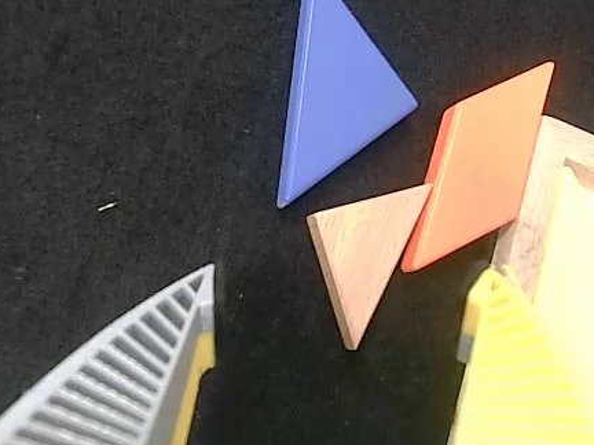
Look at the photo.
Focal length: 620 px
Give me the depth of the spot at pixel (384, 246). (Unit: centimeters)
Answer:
Roughly 16.4 cm.
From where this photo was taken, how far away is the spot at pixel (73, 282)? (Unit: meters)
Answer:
Roughly 0.145 m.
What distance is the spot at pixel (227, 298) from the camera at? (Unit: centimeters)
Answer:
Roughly 15.5 cm.
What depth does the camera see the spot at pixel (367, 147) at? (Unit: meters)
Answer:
Roughly 0.171 m.
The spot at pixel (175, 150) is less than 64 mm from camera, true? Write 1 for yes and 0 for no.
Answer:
0
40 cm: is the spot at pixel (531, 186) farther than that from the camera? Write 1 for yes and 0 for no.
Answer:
0
